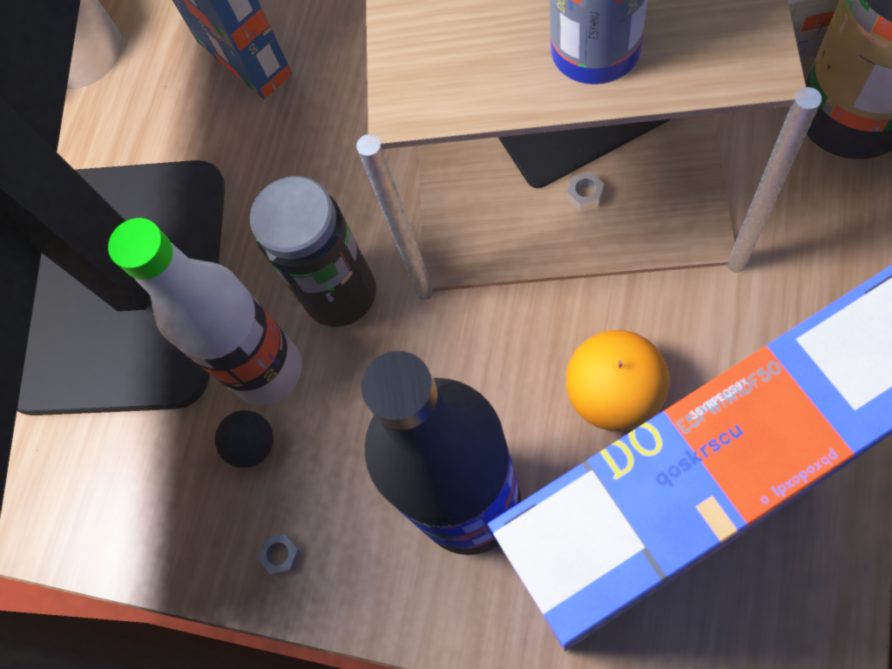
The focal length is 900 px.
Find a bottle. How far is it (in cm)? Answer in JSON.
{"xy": [437, 453], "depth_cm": 43.3}
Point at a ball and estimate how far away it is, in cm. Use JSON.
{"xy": [244, 439], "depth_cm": 65.2}
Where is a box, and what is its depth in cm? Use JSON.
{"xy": [706, 467], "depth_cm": 35.7}
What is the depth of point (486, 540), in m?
0.596
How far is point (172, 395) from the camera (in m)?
0.705
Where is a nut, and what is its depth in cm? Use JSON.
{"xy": [589, 183], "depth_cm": 71.8}
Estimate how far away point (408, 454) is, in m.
0.433
